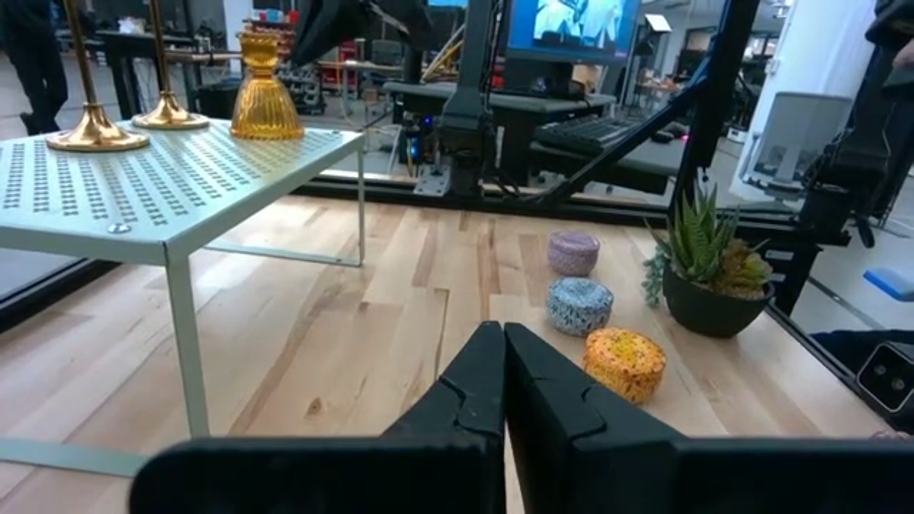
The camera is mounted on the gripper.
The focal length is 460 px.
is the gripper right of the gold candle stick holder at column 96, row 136 yes
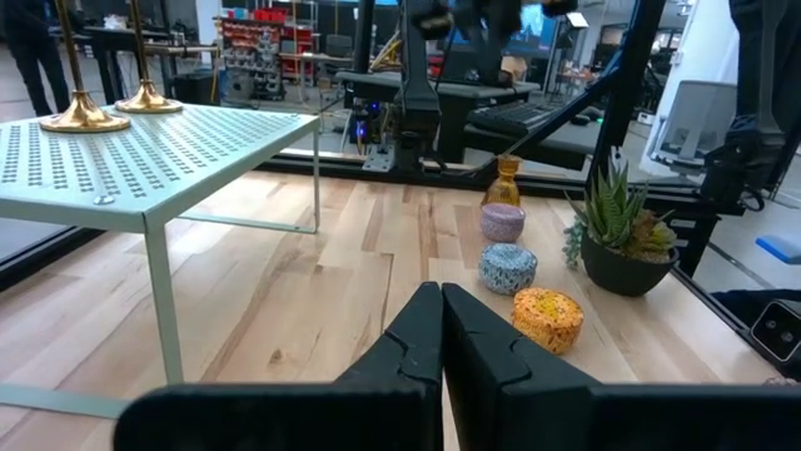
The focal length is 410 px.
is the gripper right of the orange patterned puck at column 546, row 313 no
